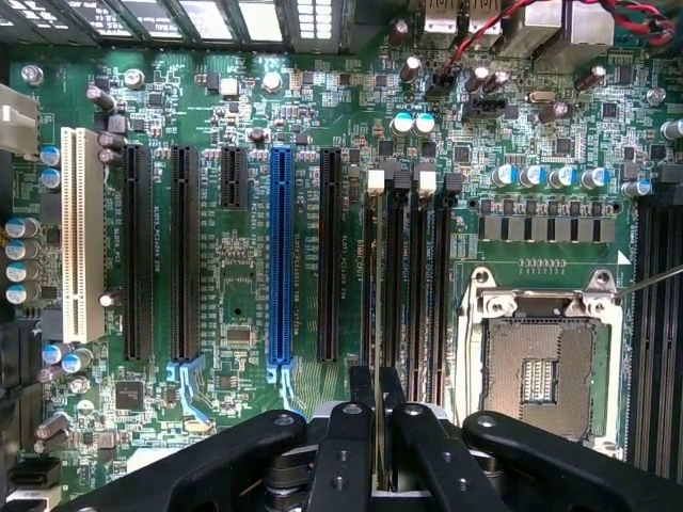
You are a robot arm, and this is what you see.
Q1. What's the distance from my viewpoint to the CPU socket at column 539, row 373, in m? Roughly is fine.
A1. Approximately 0.19 meters.

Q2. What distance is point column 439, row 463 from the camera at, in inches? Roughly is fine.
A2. Point column 439, row 463 sits about 3 inches away.

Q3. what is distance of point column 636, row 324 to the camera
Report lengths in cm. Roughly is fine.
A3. Around 19 centimeters.

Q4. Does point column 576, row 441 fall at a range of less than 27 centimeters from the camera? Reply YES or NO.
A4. YES.

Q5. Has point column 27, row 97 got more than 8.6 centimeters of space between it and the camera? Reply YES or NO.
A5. YES.

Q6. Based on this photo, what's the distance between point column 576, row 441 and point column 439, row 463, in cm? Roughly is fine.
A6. Looks like 15 centimeters.

